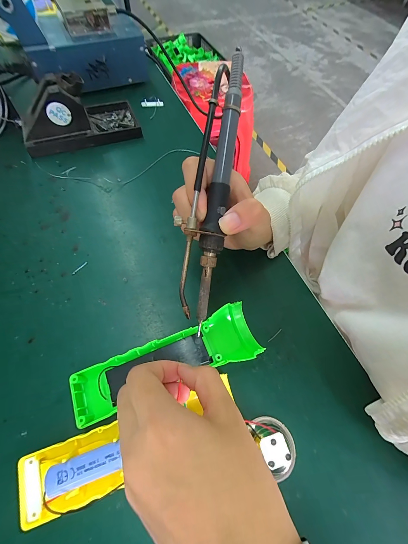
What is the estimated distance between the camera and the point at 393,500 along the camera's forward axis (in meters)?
0.187

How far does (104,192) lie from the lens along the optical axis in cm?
31.7

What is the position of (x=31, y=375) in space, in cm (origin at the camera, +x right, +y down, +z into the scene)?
(-15.4, 9.2, 21.3)

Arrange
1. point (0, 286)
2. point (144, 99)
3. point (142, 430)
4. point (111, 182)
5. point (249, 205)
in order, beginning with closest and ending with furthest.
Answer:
point (142, 430), point (249, 205), point (0, 286), point (111, 182), point (144, 99)

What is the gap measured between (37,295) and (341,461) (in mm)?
317

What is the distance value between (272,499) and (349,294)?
19.3 cm

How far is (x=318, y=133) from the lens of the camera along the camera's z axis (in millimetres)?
1582

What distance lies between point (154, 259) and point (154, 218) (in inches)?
2.44

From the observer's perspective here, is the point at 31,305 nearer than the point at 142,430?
No

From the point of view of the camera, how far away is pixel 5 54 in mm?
394

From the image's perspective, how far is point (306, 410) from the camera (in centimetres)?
21.4

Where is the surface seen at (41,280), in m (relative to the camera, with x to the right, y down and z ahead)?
(-0.172, 0.009, 0.254)

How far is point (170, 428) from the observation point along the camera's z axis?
11.5 centimetres

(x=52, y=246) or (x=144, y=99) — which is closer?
(x=52, y=246)

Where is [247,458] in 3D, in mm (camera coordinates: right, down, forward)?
(21, 92, 118)

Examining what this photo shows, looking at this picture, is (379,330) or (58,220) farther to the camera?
(58,220)

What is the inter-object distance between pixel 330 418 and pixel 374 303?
4.36 inches

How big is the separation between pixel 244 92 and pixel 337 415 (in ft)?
3.352

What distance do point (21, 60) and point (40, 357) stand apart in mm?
423

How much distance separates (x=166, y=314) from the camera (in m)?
0.245

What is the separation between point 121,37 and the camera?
372 mm

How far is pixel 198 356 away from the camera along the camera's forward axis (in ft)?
0.723

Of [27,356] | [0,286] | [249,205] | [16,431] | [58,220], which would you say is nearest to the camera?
[249,205]
